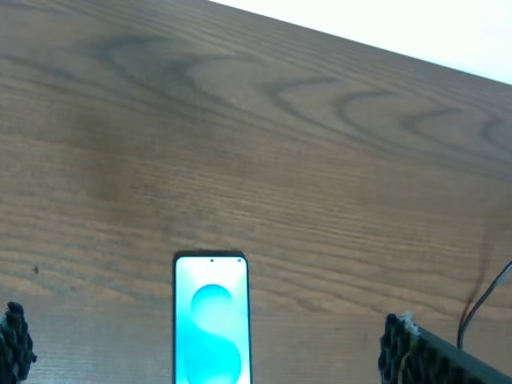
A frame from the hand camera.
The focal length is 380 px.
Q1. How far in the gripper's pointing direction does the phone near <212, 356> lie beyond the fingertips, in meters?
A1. around 0.181 m

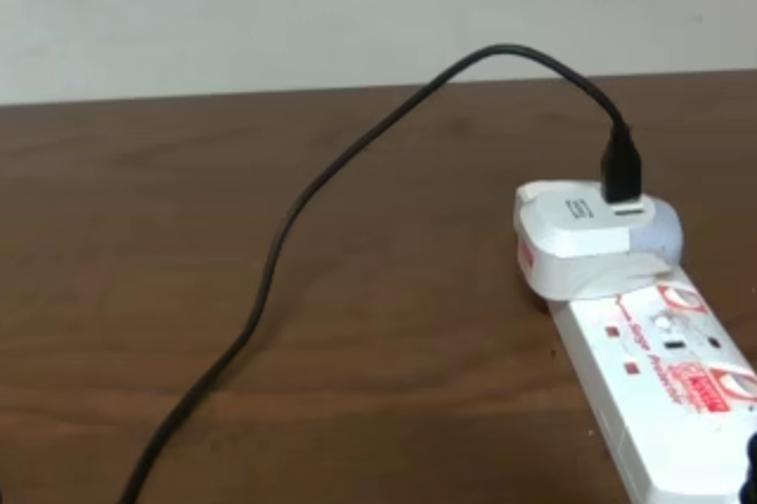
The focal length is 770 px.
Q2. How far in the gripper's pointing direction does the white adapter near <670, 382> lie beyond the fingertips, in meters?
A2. around 0.170 m

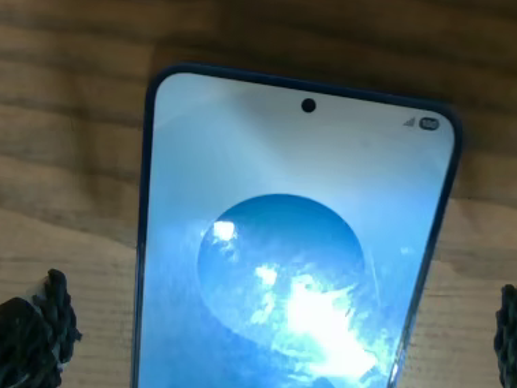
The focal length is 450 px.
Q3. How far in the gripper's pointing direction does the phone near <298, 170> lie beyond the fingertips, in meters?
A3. around 0.024 m

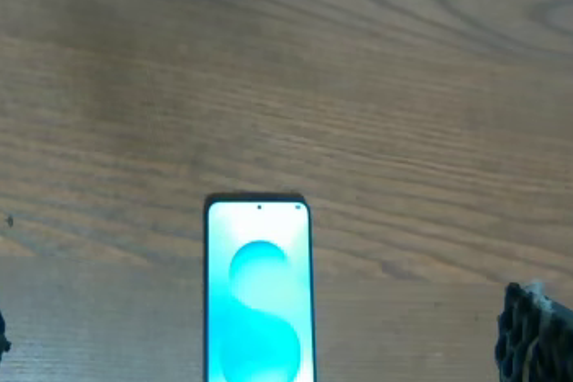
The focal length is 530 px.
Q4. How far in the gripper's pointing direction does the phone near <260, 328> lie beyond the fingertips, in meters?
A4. around 0.187 m

